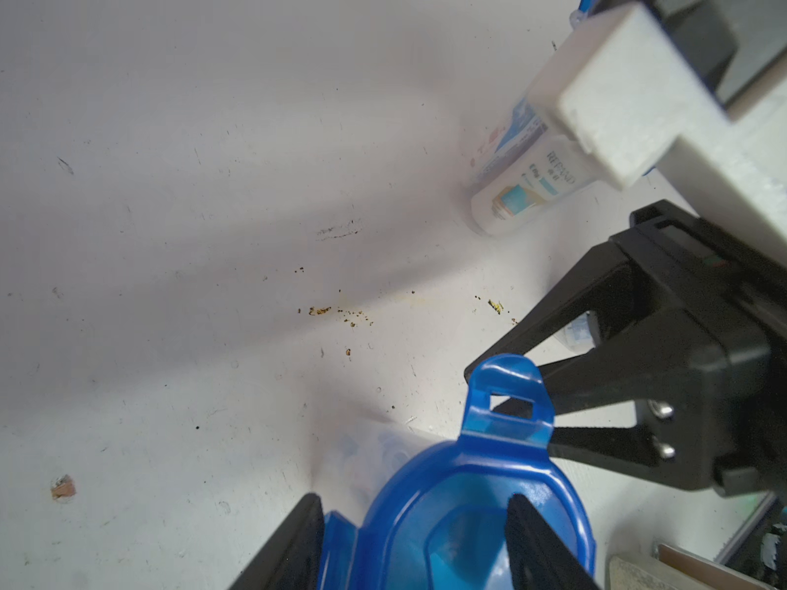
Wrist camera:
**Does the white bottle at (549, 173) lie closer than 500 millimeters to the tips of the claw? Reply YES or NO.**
YES

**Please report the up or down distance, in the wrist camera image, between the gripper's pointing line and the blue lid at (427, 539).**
6 millimeters down

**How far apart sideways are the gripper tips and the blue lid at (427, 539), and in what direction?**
8 millimeters to the right

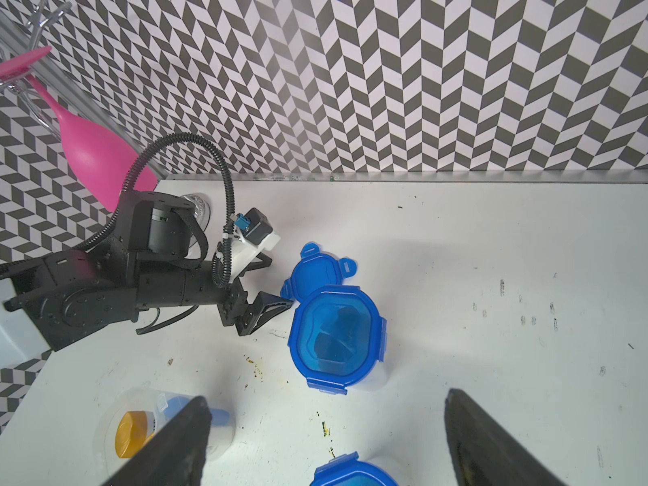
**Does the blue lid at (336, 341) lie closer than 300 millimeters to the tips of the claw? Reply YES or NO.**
YES

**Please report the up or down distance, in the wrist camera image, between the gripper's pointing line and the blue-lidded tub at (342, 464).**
124 millimeters down

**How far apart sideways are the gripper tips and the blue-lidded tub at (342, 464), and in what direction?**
21 millimeters to the right

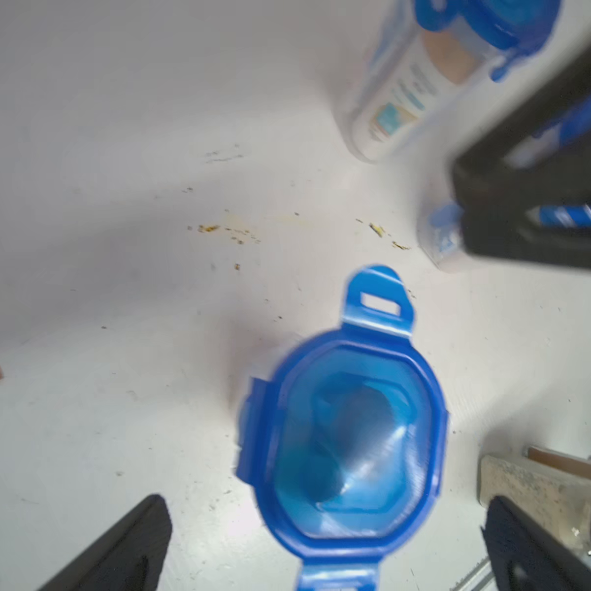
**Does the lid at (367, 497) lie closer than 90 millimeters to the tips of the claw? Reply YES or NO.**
YES

